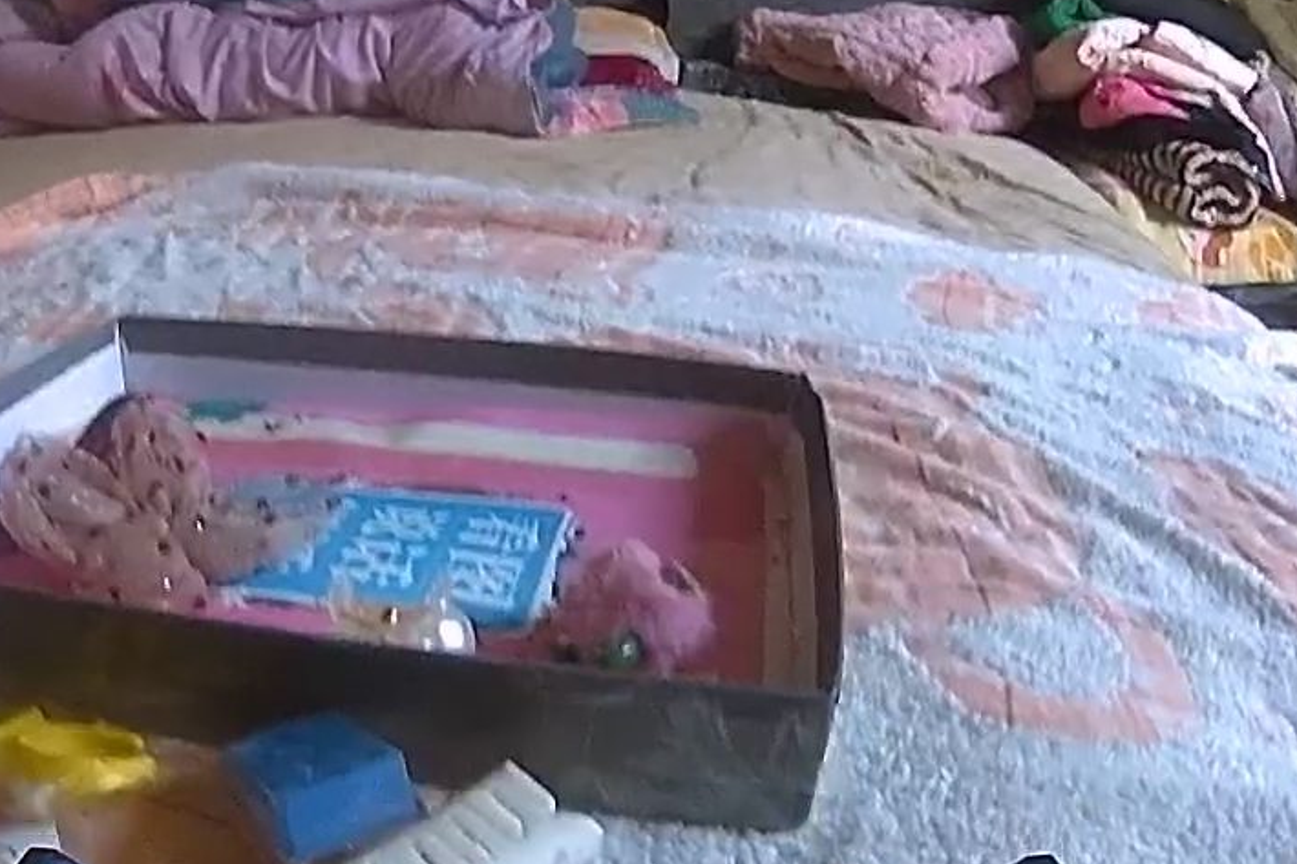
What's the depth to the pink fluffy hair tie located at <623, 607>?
0.287 meters.
